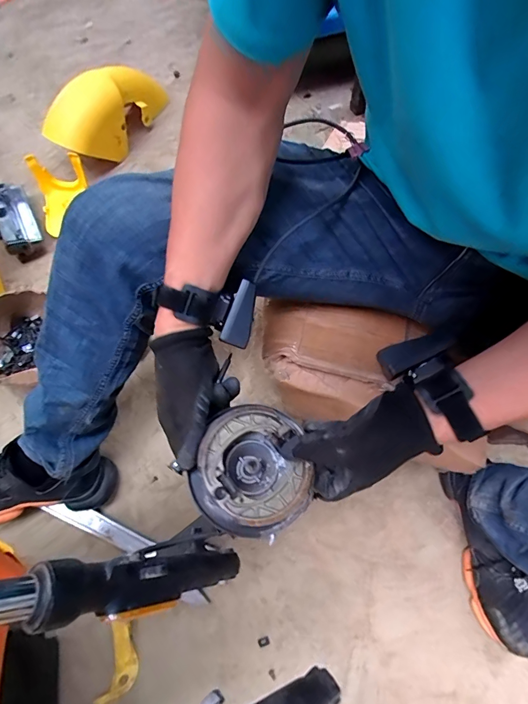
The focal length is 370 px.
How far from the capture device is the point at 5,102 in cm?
105.9

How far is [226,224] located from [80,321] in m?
0.228

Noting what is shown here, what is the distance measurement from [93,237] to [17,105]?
3.322 feet

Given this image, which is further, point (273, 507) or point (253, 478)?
point (253, 478)

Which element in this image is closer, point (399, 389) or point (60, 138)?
point (399, 389)

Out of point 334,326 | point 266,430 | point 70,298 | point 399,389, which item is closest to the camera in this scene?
point 399,389

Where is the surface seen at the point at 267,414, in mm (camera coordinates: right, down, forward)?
(4, 63, 379)

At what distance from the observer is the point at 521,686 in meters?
0.531

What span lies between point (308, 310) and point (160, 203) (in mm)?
232

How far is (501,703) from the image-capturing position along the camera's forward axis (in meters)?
0.523

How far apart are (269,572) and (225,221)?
0.542 m

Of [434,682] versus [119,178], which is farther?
[434,682]

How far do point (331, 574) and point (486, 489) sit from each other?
0.888 ft

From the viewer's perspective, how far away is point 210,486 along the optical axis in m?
0.345

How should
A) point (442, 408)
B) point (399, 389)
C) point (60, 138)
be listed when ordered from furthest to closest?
point (60, 138) → point (399, 389) → point (442, 408)

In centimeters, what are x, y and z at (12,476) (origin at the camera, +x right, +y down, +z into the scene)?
(-37.0, 18.3, 54.8)

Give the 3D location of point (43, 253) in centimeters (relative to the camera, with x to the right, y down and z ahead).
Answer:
(-48.6, -21.8, 82.3)

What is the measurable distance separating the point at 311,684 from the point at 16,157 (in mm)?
1218

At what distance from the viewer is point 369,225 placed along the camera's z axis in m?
0.394

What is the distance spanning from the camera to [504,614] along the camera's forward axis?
510 millimetres

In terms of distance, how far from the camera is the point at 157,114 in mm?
947

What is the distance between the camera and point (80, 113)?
798 mm

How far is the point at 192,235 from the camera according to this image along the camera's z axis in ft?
1.116
